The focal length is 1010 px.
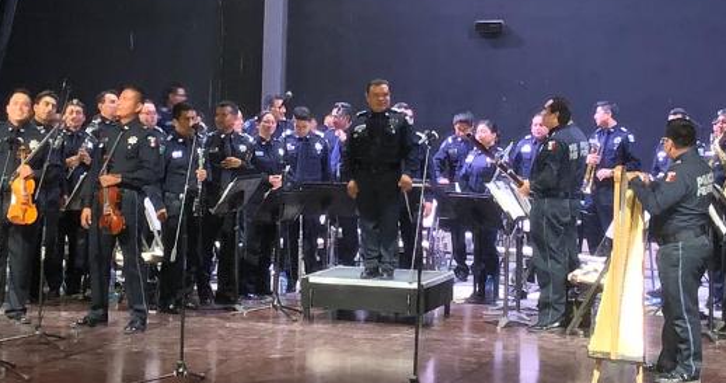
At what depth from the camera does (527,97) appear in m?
13.1

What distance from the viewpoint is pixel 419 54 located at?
13427 millimetres

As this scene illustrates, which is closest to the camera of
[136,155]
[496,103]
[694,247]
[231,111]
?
[694,247]

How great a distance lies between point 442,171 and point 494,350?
393 cm

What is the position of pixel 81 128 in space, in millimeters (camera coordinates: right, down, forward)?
(-2719, -610, 9732)

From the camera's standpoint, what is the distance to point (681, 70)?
12616mm

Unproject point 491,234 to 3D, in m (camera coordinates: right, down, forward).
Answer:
(1.29, 0.44, 10.12)

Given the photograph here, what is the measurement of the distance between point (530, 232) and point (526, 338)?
41.6 inches

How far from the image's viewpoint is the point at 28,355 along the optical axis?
677 centimetres

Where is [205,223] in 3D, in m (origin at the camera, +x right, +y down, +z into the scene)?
(-1.46, 0.30, 9.30)

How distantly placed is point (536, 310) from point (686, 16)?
5.26m

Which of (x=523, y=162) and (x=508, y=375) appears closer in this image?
(x=508, y=375)

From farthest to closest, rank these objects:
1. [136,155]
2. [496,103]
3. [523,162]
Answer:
[496,103]
[523,162]
[136,155]

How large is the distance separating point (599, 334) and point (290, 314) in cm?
348

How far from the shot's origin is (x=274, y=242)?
9753mm

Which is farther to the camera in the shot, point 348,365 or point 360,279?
point 360,279

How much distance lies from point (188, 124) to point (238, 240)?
4.68ft

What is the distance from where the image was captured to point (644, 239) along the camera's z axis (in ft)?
21.3

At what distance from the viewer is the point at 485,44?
13187mm

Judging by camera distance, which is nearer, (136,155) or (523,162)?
(136,155)

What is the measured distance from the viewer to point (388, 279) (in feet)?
26.9

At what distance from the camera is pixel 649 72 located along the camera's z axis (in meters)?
12.7

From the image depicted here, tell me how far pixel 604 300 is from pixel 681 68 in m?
7.42
